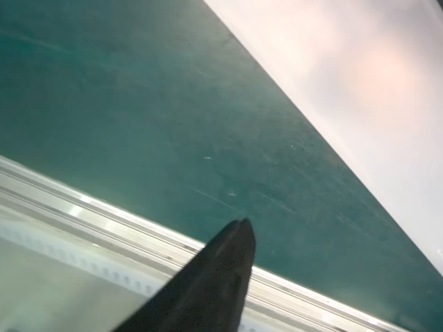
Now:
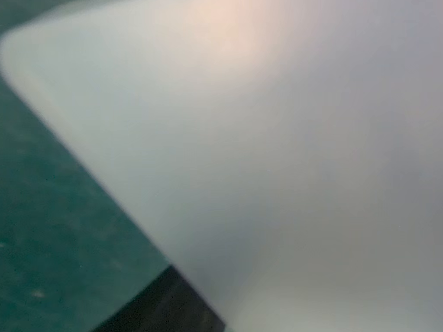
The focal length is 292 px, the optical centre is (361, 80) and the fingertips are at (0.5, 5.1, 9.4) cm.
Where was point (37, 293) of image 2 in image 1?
[231, 193]
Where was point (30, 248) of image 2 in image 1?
[222, 156]
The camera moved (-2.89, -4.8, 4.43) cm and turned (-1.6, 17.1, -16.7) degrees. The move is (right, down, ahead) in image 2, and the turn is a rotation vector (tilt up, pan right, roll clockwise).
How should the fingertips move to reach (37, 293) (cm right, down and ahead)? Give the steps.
Same point in image 1: (231, 193)
Lens distortion: small
Without the rotation = (231, 193) rotated by (1.6, -17.1, 16.7) degrees = (74, 143)
Disparity in y = 143 - 293 = -150 px
Pixels from centre = 143 - 80 = 63 px
Depth = (focal length * move down - pixels from centre * move ahead) / disparity = (292 * (-4.8) - 63 * 4.43) / (-150) = (-1401.6 - 279.09) / (-150) = -1680.69 / (-150) = 11.2 cm
Right of the camera ~ -12.5 cm
Down from the camera ~ 7.7 cm
From the fingertips = (right, down, depth) - fingertips = (-12.5, 7.7, 11.2) - (0.5, 5.1, 9.4) = (-13.0, 2.6, 1.8) cm
Is that point where the fingertips would close? no
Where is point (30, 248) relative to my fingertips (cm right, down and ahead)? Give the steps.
Same point in image 1: (222, 156)
Lens distortion: small
Without the rotation = (222, 156) rotated by (1.6, -17.1, 16.7) degrees = (75, 97)
Disparity in y = 97 - 248 = -151 px
Pixels from centre = 97 - 80 = 17 px
Depth = (focal length * move down - pixels from centre * move ahead) / disparity = (292 * (-4.8) - 17 * 4.43) / (-151) = (-1401.6 - 75.31) / (-151) = -1476.91 / (-151) = 9.8 cm
Right of the camera ~ -11.1 cm
Down from the camera ~ 5.3 cm
From the fingertips = (right, down, depth) - fingertips = (-11.1, 5.3, 9.8) - (0.5, 5.1, 9.4) = (-11.6, 0.2, 0.4) cm
Is that point where the fingertips would close? no
